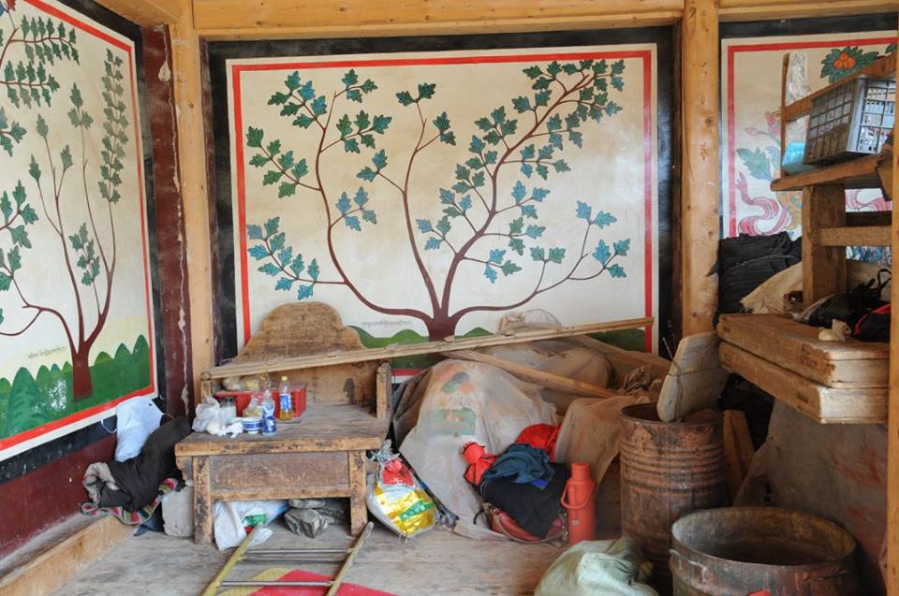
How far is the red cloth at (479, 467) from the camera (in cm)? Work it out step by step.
Endpoints: (484, 446), (464, 478)
Actual span ≈ 20.3 cm
Span in pixels = √((484 − 464)² + (478 − 446)²) = 38 px
Focal length ≈ 830 px
Depth = focal length × actual span / span in pixels = 830 × 20.3 / 38 = 443.4 cm
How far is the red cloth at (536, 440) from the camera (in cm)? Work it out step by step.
Endpoints: (516, 438), (554, 455)
Actual span ≈ 23.1 cm
Span in pixels = √((554 − 516)² + (455 − 438)²) = 42 px
Depth = focal length × actual span / span in pixels = 830 × 23.1 / 42 = 456.5 cm
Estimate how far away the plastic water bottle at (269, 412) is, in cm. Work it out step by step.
Endpoints: (269, 388), (269, 435)
Actual span ≈ 25.2 cm
Span in pixels = 435 − 388 = 47 px
Depth = focal length × actual span / span in pixels = 830 × 25.2 / 47 = 445.0 cm
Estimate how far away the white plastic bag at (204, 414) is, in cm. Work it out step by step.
Endpoints: (206, 397), (206, 431)
Actual span ≈ 18.7 cm
Span in pixels = 431 − 397 = 34 px
Depth = focal length × actual span / span in pixels = 830 × 18.7 / 34 = 456.5 cm
